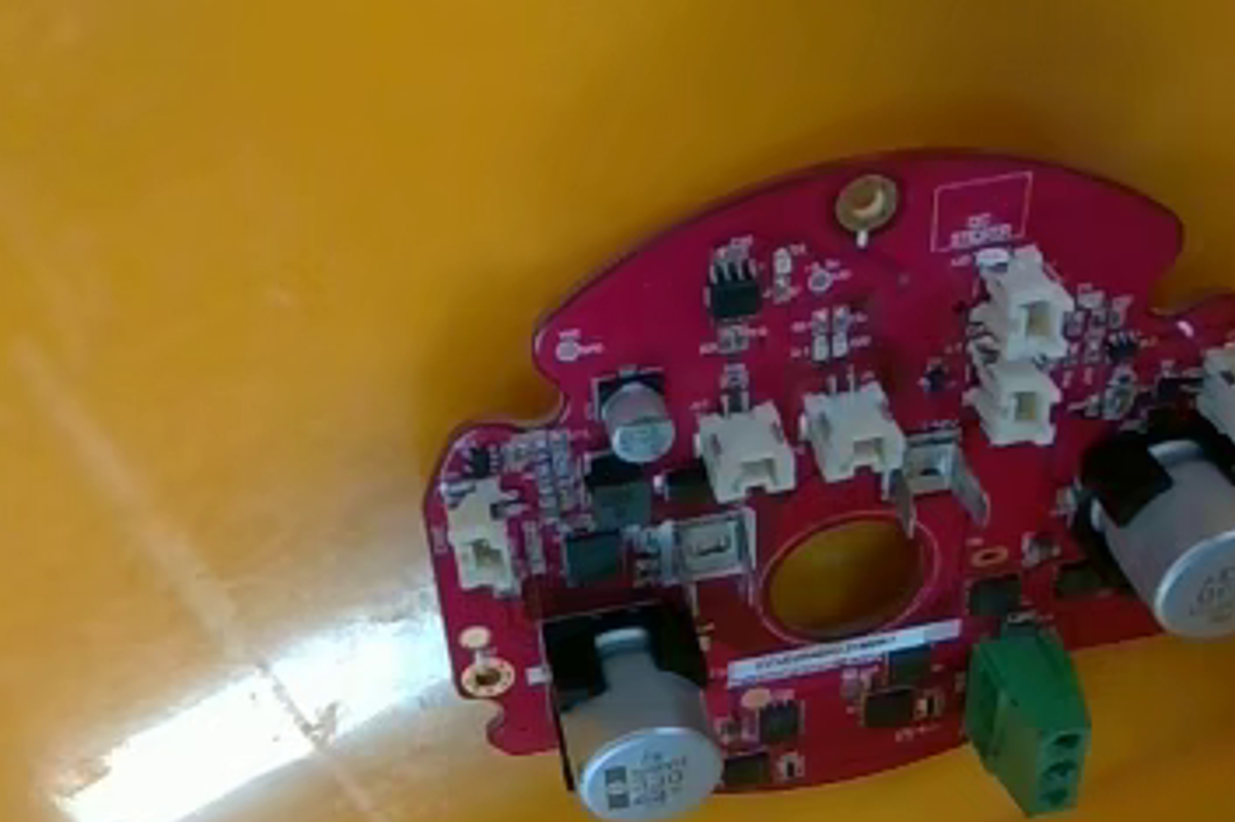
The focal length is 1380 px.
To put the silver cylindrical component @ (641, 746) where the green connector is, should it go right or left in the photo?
right
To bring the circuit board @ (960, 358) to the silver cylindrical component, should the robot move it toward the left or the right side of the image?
left
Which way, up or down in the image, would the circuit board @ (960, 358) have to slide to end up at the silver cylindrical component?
down
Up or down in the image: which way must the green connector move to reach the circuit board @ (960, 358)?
up
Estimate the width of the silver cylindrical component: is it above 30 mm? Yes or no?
no
